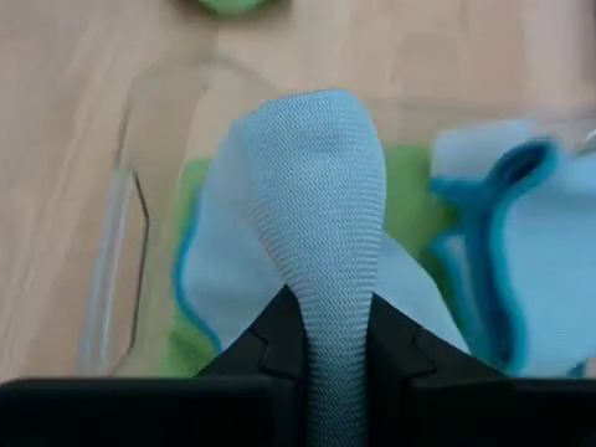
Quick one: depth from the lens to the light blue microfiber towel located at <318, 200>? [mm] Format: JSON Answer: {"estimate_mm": 86}
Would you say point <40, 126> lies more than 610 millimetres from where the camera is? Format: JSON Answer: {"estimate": false}
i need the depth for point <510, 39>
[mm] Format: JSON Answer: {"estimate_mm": 335}
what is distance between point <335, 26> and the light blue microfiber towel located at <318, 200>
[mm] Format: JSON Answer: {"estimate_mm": 275}
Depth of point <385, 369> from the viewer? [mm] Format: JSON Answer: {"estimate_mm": 66}
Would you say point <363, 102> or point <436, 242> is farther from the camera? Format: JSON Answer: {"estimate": "point <363, 102>"}
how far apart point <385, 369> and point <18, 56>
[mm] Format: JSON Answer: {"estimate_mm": 324}
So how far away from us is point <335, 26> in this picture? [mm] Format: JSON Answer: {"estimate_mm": 315}
